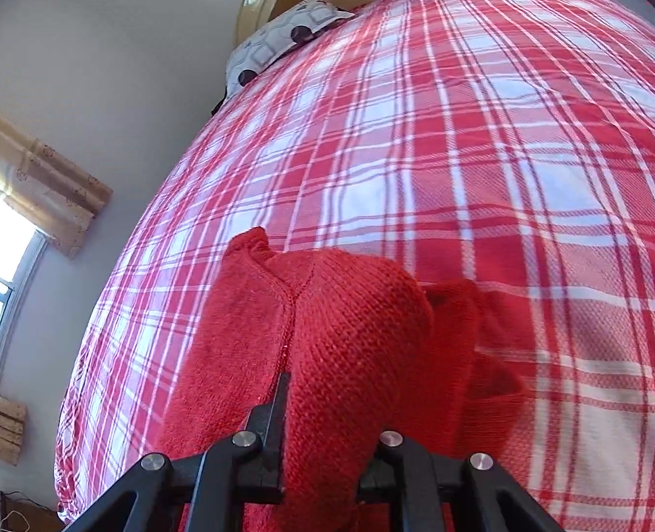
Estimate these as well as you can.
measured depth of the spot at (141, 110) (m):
1.437
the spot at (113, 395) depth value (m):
0.356
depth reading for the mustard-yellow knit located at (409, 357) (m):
not in the image
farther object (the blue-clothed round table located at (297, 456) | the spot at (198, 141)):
not in this picture
